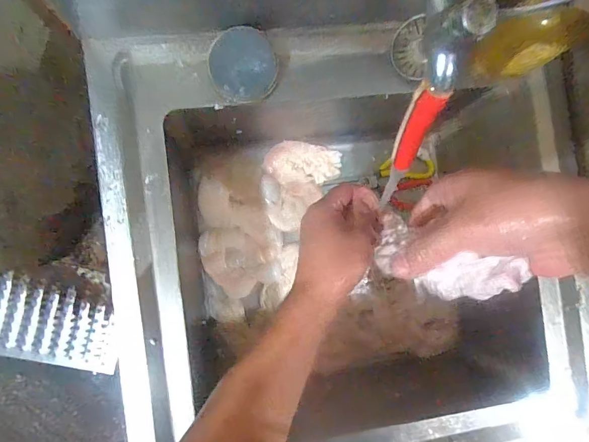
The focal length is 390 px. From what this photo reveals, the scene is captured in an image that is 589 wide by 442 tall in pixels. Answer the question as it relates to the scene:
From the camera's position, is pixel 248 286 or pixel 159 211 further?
pixel 248 286

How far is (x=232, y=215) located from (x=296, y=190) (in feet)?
0.39

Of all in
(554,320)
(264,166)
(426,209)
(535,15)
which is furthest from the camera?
(264,166)

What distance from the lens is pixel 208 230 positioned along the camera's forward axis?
0.63m

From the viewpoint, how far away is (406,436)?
476 mm

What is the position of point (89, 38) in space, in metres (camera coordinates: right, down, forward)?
(-0.233, -0.207, 0.439)

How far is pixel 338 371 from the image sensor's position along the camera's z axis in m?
0.65

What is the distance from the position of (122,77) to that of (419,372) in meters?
0.62

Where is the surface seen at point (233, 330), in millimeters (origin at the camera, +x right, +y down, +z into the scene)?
(-100, 182, 638)

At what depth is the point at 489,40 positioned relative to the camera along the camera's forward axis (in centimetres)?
47.1

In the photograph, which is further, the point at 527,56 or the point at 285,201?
the point at 285,201

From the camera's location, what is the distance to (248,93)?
508mm

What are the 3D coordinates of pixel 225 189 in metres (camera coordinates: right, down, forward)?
(-0.113, -0.052, 0.635)

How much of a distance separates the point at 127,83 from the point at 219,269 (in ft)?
1.04

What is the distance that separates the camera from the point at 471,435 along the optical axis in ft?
1.56

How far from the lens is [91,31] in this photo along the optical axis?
0.44m

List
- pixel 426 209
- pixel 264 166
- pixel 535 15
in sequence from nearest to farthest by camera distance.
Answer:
pixel 426 209 → pixel 535 15 → pixel 264 166

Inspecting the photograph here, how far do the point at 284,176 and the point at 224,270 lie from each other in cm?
18.7

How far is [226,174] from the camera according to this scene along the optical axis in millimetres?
628

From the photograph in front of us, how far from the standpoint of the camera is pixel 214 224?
63.7 centimetres

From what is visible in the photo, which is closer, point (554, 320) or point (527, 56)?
point (527, 56)

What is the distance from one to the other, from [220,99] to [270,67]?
0.255 ft

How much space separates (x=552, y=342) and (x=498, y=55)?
368 millimetres
